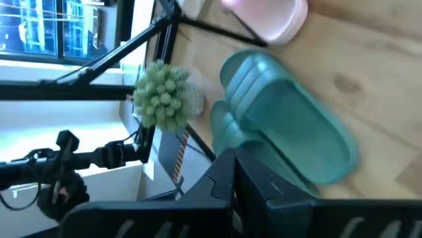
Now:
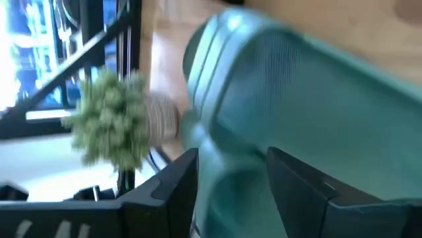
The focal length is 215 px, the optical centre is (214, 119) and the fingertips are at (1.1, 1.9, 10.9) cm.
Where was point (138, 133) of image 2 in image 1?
[184, 111]
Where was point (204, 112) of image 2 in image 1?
[237, 108]
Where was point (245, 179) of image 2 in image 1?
[253, 145]
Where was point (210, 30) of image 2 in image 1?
[247, 65]
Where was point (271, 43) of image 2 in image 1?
[279, 84]
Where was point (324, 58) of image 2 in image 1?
[301, 96]
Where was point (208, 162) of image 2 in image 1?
[234, 134]
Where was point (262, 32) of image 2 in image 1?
[278, 79]
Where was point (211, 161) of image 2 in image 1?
[237, 134]
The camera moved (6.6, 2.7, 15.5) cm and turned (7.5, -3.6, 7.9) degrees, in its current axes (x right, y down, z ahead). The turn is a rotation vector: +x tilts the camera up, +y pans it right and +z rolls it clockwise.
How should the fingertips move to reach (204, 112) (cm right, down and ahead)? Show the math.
In image 1: (237, 108)
Lens distortion: small
Corrected for the turn = (237, 108) rotated by (-7.5, 3.6, -7.9) degrees = (251, 132)
Shift in x = 251 - 204 = 47 px
Pixels from centre = 251 - 214 = 37 px
Depth = (focal length * move right - pixels from centre * move ahead) / shift = (215 * 6.6 - 37 * 15.5) / 47 = (1419 - 573.5) / 47 = 845.5 / 47 = 18.0 cm
Right of the camera = (x - centre x) * depth / focal length = (204 - 214) * 18.0 / 215 = -0.8 cm
Down from the camera = (y - centre y) * depth / focal length = (112 - 119) * 18.0 / 215 = -0.6 cm
From the fingertips = (right, down, depth) - fingertips = (-0.8, -0.6, 18.0) - (1.1, 1.9, 10.9) = (-1.9, -2.5, 7.1) cm
Between the fingers? no
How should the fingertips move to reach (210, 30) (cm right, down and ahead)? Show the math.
In image 1: (247, 65)
Lens distortion: small
Corrected for the turn = (247, 65) rotated by (-7.5, 3.6, -7.9) degrees = (254, 89)
Shift in y = 89 - 30 = 59 px
Pixels from centre = 89 - 119 = -30 px
Depth = (focal length * move down - pixels from centre * move ahead) / shift = (215 * 2.7 - (-30) * 15.5) / 59 = (580.5 - (-465)) / 59 = 1045.5 / 59 = 17.7 cm
Right of the camera = (x - centre x) * depth / focal length = (210 - 214) * 17.7 / 215 = -0.3 cm
Down from the camera = (y - centre y) * depth / focal length = (30 - 119) * 17.7 / 215 = -7.3 cm
From the fingertips = (right, down, depth) - fingertips = (-0.3, -7.3, 17.7) - (1.1, 1.9, 10.9) = (-1.4, -9.2, 6.8) cm
Between the fingers? no
